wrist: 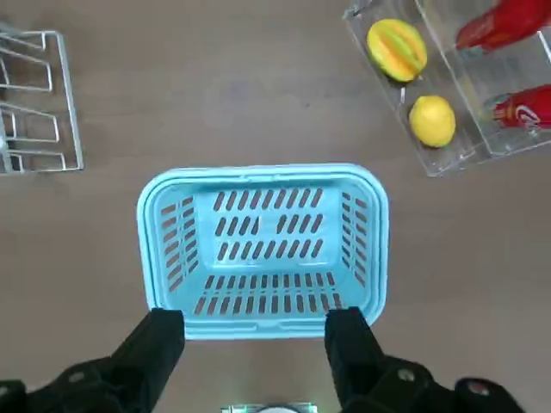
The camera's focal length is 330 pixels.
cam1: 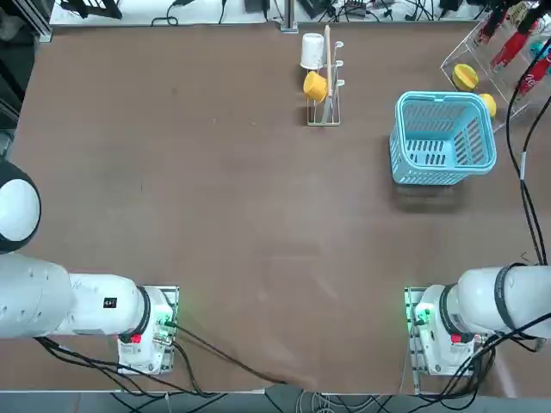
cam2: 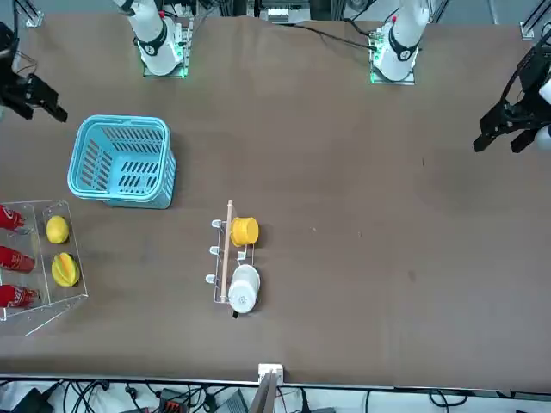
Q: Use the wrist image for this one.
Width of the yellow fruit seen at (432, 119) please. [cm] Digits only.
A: 7.1
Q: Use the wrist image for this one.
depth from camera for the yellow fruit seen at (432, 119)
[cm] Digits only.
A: 51.2
